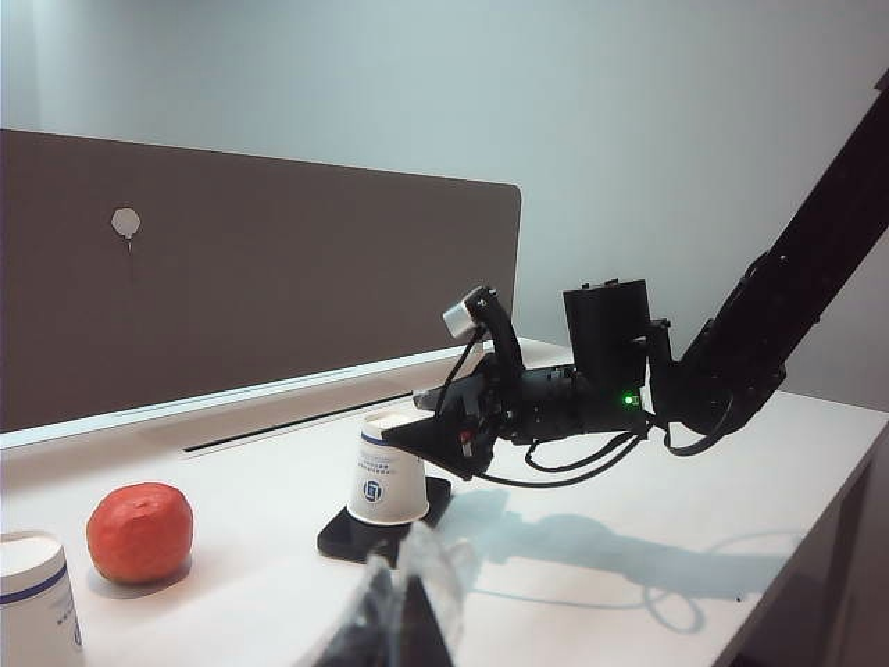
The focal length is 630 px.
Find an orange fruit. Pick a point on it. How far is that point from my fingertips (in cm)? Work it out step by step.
Where the fingertips would meet: at (394, 588), depth ~ 9.5 cm
Orange fruit: at (140, 527), depth ~ 44.6 cm
Ahead = object depth - fingertip depth = 44.6 - 9.5 = 35.1 cm
Right of the fingertips ~ -21.3 cm
Down from the fingertips ~ 9.7 cm
Distance = sqrt(ahead**2 + right**2 + down**2) = sqrt(35.1**2 + (-21.3)**2 + 9.7**2) = 42.2 cm
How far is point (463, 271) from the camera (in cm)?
120.5
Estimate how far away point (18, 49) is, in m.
2.612
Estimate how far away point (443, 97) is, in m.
1.638
